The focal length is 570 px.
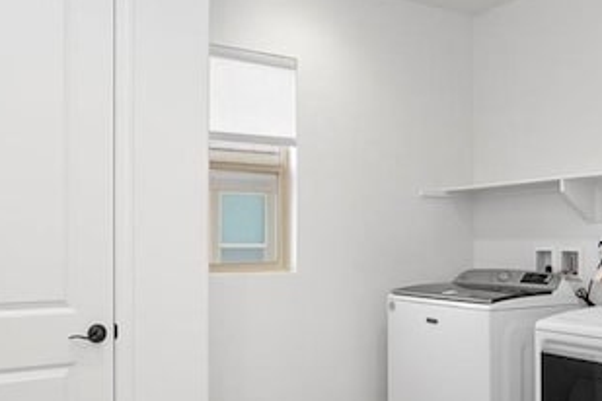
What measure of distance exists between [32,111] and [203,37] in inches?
28.0

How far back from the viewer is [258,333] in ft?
9.63

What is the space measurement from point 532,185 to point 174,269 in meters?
2.20

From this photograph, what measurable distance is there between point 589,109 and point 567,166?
1.00 ft

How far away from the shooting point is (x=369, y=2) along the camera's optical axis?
138 inches

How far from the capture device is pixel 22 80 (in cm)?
183

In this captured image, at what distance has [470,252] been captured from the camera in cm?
378

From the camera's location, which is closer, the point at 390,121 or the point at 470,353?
the point at 470,353

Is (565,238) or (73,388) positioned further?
(565,238)

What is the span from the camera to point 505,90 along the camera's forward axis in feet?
12.1

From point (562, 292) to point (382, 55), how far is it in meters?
1.65

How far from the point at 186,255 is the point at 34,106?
0.74m

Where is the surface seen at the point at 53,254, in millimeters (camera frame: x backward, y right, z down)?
(-1829, -833, 181)

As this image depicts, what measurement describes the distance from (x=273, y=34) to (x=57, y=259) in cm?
180

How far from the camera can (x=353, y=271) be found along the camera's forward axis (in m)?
3.30

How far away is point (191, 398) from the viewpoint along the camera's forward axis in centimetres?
206

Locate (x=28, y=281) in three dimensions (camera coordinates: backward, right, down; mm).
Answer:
(-1777, -900, 267)

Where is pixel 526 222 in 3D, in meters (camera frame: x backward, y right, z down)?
(-3.45, 1.28, 0.15)

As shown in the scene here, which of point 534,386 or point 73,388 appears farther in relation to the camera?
point 534,386

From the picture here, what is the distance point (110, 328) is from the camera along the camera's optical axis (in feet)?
6.27

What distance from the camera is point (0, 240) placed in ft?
5.73

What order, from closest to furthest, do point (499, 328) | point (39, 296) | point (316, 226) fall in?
point (39, 296)
point (499, 328)
point (316, 226)

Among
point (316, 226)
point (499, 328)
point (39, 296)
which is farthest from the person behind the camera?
point (316, 226)
